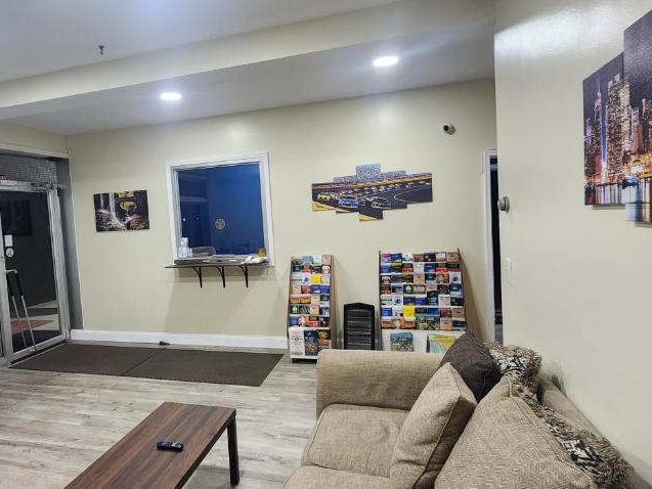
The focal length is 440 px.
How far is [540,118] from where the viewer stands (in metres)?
1.92

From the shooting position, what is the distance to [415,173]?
14.6 ft

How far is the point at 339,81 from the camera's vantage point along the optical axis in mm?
3807

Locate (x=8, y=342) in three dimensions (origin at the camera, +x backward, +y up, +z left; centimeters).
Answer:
(-415, -105, 340)

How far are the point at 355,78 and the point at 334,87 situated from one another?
0.28m

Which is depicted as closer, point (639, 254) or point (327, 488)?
point (639, 254)

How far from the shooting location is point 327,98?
4393mm

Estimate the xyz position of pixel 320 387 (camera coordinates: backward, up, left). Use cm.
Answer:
(-237, -76, 4)

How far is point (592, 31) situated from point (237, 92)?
9.55 ft

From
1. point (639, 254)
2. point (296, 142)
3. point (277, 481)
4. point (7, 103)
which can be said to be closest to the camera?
point (639, 254)

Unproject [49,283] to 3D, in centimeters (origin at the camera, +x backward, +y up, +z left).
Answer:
(-483, -48, 338)

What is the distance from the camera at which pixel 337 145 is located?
178 inches

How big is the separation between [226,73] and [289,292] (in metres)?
2.47

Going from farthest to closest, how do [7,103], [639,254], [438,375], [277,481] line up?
[7,103]
[277,481]
[438,375]
[639,254]

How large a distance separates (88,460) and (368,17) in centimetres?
315

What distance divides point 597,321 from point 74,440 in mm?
3028

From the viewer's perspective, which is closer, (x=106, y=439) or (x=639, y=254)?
(x=639, y=254)

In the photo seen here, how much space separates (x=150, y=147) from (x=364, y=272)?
2775 mm

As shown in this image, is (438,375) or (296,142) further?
(296,142)

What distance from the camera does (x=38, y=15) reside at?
2112 millimetres

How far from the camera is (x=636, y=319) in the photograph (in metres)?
1.25

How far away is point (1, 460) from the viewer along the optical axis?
8.08 ft

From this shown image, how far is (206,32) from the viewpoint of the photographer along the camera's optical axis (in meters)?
2.58
